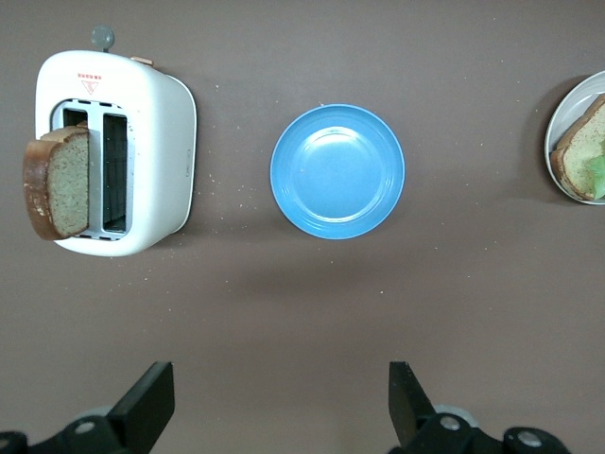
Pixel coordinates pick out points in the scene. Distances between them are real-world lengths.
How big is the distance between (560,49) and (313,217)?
0.44 m

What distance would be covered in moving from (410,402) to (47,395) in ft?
2.48

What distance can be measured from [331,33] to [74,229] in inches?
16.55

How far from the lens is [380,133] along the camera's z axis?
0.54 m

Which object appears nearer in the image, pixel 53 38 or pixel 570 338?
pixel 53 38

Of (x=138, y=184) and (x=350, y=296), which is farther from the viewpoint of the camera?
(x=350, y=296)

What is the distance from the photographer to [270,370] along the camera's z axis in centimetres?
64.0

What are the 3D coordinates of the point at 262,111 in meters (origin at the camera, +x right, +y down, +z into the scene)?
(-0.064, -0.178, 0.543)

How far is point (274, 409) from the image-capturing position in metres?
0.66

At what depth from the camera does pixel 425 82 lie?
54.0cm

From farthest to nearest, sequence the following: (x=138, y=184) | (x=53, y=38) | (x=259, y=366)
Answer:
(x=259, y=366) → (x=53, y=38) → (x=138, y=184)

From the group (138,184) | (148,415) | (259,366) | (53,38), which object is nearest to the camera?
(148,415)

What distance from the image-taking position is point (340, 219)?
1.877 ft

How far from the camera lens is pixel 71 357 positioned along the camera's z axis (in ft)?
2.05

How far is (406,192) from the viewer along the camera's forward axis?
57.5cm

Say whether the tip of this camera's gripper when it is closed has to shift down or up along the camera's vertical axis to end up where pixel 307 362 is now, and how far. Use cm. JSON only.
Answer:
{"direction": "down", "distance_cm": 16.7}

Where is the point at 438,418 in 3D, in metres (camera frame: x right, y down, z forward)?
(0.039, 0.055, 0.107)

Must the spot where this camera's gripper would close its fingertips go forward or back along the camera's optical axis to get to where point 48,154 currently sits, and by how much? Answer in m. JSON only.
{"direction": "forward", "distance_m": 0.162}

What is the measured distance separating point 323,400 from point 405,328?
19.6 centimetres

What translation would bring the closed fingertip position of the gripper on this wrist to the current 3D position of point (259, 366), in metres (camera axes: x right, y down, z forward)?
(-0.070, 0.174, 0.473)

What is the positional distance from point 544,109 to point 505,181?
11.9cm

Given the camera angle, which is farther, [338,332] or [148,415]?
[338,332]

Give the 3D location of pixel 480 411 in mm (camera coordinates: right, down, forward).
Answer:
(322, 333, 669)

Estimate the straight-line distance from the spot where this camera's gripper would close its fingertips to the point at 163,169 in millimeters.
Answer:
326

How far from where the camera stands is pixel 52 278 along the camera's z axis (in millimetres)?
592

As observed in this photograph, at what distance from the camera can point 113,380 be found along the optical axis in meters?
0.64

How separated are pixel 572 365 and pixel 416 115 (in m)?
0.53
